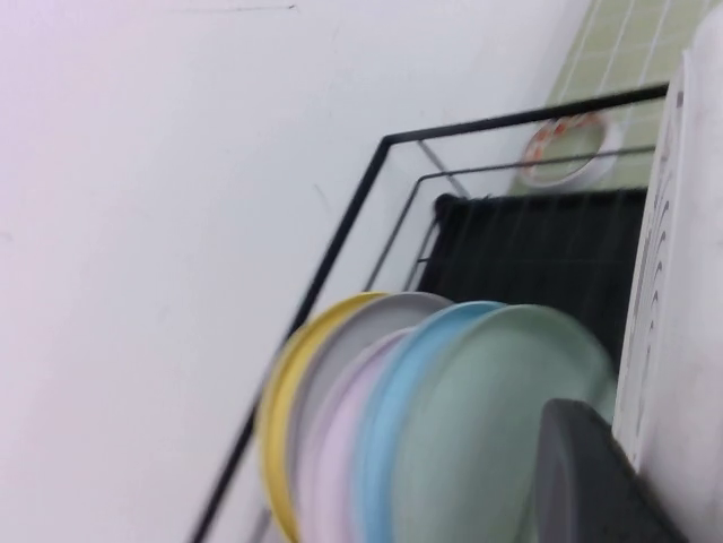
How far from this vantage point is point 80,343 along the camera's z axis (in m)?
0.466

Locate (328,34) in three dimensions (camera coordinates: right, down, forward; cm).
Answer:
(-2.5, -21.0, 58.5)

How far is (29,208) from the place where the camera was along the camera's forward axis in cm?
44.3

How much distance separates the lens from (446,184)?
67.4 cm

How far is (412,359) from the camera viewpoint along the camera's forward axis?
359mm

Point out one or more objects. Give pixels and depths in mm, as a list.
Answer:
- plate [514, 396]: 388 mm
- rack [351, 216]: 607 mm

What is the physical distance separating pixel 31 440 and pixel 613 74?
639 mm

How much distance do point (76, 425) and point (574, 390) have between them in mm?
326

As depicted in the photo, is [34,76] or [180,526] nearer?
[34,76]

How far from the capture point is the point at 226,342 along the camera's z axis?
0.536 metres

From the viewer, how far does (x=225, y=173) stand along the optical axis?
0.530 meters

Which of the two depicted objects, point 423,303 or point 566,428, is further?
point 423,303

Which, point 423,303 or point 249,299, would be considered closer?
point 423,303

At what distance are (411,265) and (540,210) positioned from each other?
12.8 centimetres

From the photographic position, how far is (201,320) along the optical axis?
0.522 metres

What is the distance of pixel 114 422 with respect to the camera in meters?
0.482

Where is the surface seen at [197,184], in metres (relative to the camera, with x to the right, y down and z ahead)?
(-0.121, -0.073, 0.516)

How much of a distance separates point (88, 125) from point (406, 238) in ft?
0.979
